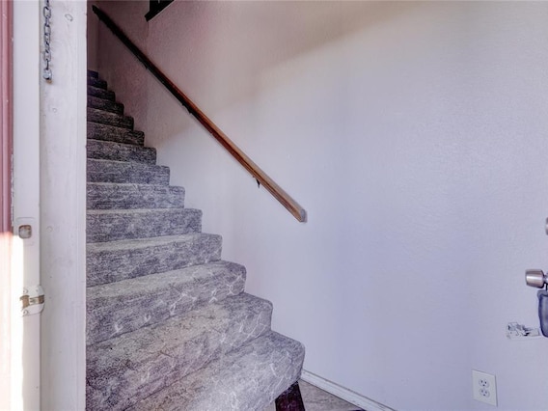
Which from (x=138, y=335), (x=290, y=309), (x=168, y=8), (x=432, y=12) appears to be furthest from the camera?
(x=168, y=8)

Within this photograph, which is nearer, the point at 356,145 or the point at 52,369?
the point at 52,369

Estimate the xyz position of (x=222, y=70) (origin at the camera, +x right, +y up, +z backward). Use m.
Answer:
(-0.35, 0.93, -2.19)

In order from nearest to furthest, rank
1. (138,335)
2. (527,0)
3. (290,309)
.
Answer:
(527,0)
(138,335)
(290,309)

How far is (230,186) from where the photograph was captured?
2138 millimetres

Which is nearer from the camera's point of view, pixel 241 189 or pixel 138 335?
pixel 138 335

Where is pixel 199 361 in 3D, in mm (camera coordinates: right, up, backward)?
(-351, -735, -1501)

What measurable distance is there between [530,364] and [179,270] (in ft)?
5.70

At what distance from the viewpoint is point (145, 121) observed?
9.78 ft

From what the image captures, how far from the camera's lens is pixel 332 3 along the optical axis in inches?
62.0

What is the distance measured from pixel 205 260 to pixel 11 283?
1.69 metres

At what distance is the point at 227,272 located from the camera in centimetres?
197

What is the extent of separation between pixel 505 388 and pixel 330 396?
0.79m

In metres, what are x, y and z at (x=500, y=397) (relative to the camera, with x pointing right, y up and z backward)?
(0.83, -0.71, -1.13)

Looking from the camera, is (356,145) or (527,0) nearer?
(527,0)

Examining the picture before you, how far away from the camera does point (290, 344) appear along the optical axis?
1.74m

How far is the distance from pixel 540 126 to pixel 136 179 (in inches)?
97.2

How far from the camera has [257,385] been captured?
1473 mm

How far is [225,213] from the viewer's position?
2182 mm

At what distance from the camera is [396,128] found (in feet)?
4.51

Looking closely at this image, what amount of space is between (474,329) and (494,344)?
0.25 ft

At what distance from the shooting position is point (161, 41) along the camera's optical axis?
2.76 metres

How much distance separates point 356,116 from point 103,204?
5.56ft
